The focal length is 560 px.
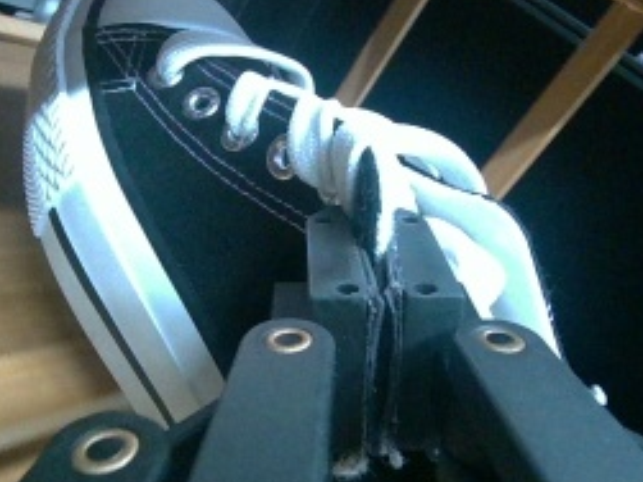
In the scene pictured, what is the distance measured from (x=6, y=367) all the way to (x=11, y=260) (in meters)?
0.041

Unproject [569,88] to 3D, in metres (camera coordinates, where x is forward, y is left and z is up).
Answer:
(0.347, -0.154, 0.095)

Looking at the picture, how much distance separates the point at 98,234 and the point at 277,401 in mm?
58

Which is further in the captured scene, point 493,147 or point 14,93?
point 493,147

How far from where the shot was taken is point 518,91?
1.159 metres

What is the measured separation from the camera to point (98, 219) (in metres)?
0.103

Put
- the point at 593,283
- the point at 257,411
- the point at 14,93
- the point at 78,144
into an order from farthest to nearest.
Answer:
1. the point at 593,283
2. the point at 14,93
3. the point at 78,144
4. the point at 257,411

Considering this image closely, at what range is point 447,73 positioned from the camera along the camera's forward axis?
1.240 meters

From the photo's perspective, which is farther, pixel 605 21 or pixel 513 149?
pixel 513 149

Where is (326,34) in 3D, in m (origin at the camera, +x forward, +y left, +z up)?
(1.419, -0.012, 0.529)

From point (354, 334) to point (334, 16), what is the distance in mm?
1443

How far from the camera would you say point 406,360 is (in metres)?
0.083

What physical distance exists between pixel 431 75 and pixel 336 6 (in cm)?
33.2

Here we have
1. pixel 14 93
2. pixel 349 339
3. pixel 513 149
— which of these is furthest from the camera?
pixel 513 149

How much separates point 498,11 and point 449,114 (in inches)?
9.11

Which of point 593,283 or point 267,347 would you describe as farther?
point 593,283

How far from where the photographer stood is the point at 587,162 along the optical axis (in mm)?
1118

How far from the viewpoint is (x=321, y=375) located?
0.220 ft

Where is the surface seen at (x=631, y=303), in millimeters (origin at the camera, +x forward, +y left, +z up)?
(1102, -609, -123)

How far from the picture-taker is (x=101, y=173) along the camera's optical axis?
10.7 cm

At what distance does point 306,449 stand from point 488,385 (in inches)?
0.92

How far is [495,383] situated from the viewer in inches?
2.59

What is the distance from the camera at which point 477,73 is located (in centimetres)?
120.3
